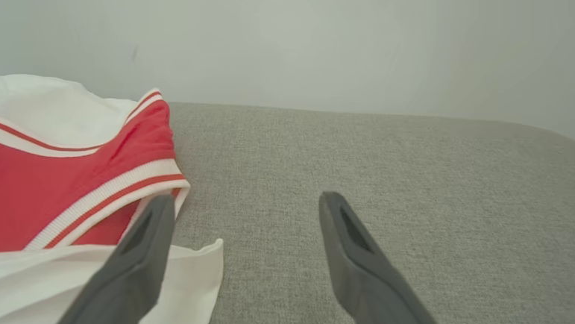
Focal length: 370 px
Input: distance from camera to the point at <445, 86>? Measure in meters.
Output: It's roughly 0.512 m from the lens.
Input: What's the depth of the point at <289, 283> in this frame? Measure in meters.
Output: 0.167 m, roughly.
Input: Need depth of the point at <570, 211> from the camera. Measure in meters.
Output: Maybe 0.250 m.
